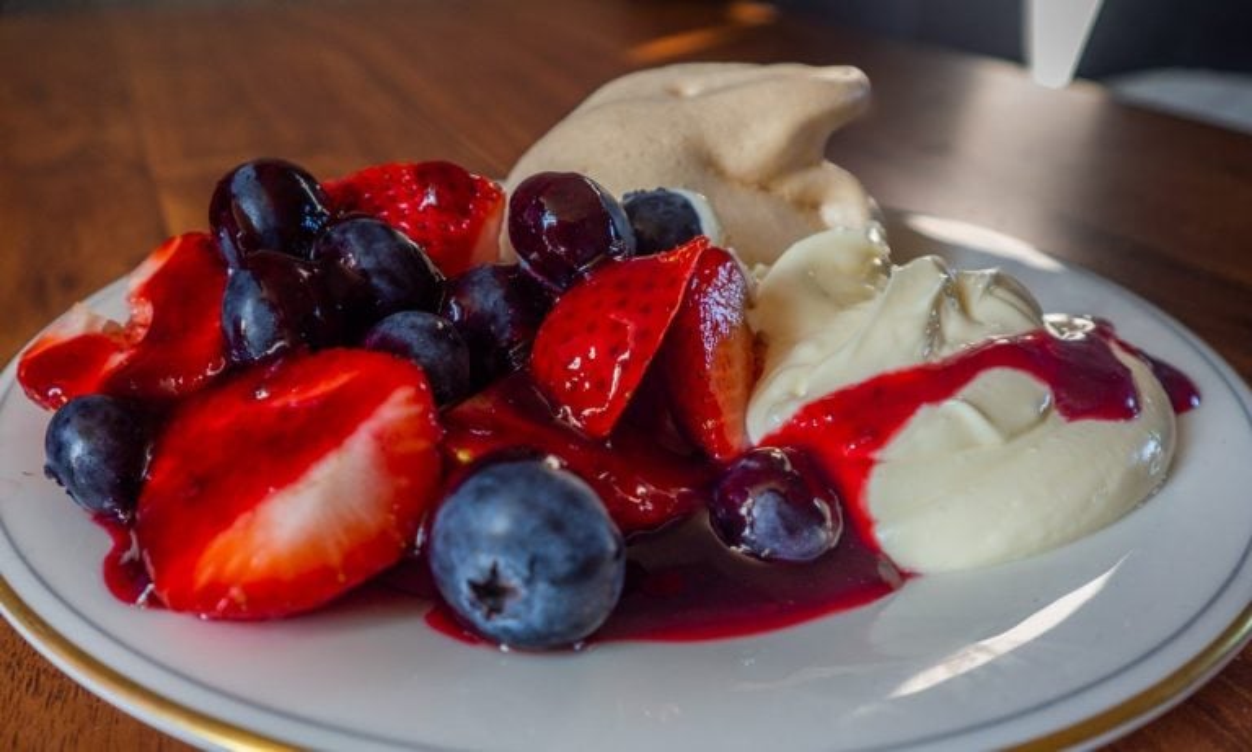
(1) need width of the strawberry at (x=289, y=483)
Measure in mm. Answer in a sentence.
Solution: For the strawberry at (x=289, y=483), the width is 30 millimeters.
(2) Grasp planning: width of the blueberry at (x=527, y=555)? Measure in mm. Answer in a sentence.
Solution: Width-wise, the blueberry at (x=527, y=555) comes in at 17 millimeters.
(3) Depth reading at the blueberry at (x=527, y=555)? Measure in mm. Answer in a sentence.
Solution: The blueberry at (x=527, y=555) sits 152 millimeters from the camera.
